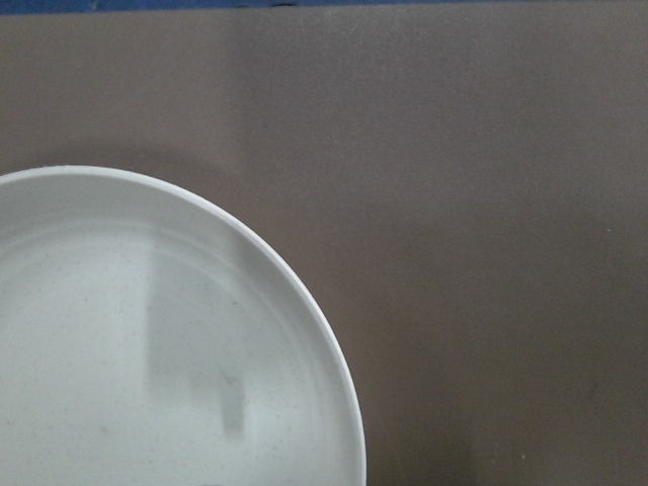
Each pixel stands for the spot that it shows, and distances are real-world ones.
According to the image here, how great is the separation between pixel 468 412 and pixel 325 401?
0.056 m

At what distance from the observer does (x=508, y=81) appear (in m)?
0.176

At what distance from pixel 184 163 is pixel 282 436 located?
0.112 m

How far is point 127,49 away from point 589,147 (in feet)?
0.598

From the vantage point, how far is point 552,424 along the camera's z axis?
17.7 cm

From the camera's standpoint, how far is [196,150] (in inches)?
7.26

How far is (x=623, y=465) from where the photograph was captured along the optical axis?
0.175 m

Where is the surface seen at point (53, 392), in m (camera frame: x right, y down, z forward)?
(-0.109, 0.060, 0.187)

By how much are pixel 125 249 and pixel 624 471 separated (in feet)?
0.683

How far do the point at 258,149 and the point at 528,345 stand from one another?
12.7 centimetres

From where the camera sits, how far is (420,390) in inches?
7.08

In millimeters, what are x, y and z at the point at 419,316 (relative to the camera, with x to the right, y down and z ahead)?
(36, 29, 179)

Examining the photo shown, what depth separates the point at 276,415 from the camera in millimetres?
178

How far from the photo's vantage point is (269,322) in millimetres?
176

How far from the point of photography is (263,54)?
18.2 cm

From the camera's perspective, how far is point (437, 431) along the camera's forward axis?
0.589 ft

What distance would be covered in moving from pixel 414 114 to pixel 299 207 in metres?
0.056

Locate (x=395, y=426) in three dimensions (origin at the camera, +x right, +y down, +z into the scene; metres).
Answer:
(0.027, 0.072, 0.181)

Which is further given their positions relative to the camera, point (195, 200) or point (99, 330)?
point (99, 330)
